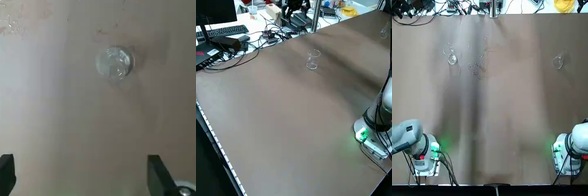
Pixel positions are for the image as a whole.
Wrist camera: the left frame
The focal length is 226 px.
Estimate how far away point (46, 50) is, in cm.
59.0
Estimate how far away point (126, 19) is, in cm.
56.8
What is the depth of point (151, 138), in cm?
62.7
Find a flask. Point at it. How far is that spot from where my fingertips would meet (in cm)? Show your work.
Where the fingertips would meet: pixel (82, 157), depth: about 15.6 cm
Flask: pixel (114, 63), depth: about 58.8 cm
Ahead = object depth - fingertip depth = 58.8 - 15.6 = 43.2 cm
Right of the fingertips: about 5.9 cm
Down from the fingertips: about -9.4 cm
Distance = sqrt(ahead^2 + right^2 + down^2) = sqrt(43.2^2 + 5.9^2 + (-9.4)^2) = 44.6 cm
